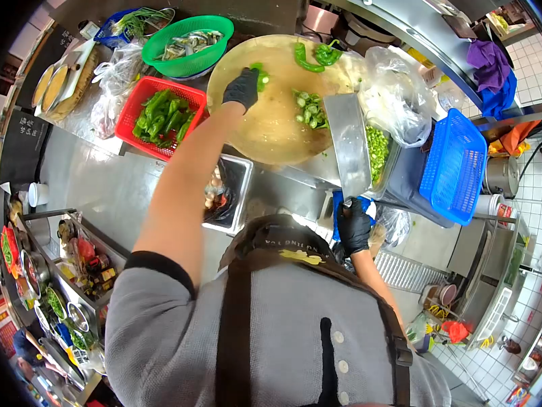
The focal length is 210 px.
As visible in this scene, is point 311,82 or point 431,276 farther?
point 431,276

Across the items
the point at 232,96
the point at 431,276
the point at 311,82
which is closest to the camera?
the point at 232,96

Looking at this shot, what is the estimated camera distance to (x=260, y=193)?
1447 mm

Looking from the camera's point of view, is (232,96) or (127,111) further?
(127,111)

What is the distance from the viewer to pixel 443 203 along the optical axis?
2.196ft

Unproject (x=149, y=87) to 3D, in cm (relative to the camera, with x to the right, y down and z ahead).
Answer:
(-43.8, -40.8, 56.0)

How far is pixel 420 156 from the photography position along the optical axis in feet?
2.111

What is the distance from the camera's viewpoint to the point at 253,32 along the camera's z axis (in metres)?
0.598

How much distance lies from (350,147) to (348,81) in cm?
32.2

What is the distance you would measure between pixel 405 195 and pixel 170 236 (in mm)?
775

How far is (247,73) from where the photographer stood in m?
0.425

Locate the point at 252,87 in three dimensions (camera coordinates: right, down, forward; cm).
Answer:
(-4.6, -26.5, 42.7)

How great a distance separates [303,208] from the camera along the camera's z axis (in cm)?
151.0

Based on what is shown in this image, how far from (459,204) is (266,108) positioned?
879 millimetres

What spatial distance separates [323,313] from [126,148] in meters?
0.802

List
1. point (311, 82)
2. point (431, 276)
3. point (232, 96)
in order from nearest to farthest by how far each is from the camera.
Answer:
point (232, 96)
point (311, 82)
point (431, 276)

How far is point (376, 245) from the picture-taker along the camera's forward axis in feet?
4.413

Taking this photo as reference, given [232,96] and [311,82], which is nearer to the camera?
[232,96]

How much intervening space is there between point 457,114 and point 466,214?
1.386ft

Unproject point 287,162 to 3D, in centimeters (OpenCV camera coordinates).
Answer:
(4.7, -11.7, 58.3)

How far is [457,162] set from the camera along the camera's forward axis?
63.8 centimetres

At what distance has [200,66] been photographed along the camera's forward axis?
0.547m

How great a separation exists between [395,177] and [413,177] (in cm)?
11.1
